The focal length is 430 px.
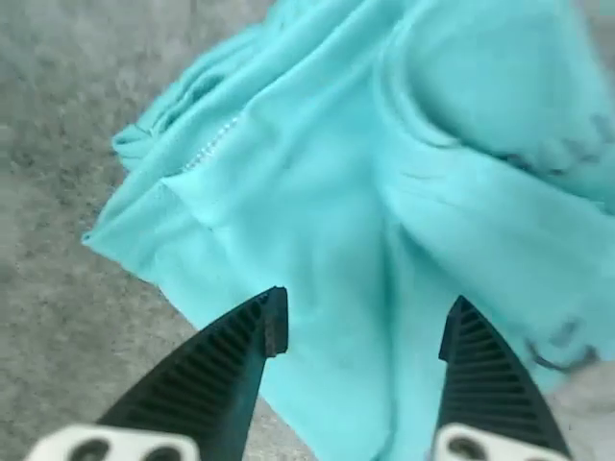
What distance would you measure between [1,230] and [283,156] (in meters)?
0.107

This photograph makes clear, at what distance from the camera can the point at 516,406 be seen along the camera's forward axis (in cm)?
8.3

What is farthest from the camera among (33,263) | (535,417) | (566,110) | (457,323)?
(33,263)

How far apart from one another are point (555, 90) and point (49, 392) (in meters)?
0.224

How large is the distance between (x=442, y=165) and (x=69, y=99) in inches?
4.74

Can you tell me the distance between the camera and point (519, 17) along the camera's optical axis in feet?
0.411

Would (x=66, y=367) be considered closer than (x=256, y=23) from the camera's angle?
No

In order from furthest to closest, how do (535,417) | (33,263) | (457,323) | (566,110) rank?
(33,263), (566,110), (457,323), (535,417)

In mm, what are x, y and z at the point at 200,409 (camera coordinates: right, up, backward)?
(-23, -35, -84)

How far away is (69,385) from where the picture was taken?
184 millimetres

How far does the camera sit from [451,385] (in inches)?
3.58

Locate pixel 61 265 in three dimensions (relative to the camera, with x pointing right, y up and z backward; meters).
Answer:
(-0.095, -0.013, -0.161)

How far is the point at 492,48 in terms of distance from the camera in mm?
128

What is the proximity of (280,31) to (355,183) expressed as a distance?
2.01 inches

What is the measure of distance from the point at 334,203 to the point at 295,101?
3.5 cm

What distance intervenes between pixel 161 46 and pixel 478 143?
0.103 metres

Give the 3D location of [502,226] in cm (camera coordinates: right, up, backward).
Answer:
(6.0, 0.2, -14.2)

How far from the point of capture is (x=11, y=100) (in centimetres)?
13.8

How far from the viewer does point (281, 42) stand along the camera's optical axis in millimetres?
125

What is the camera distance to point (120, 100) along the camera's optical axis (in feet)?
0.458

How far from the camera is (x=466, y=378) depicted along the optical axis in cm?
9.2

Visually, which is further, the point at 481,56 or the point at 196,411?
the point at 481,56

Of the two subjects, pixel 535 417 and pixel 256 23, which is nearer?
pixel 535 417
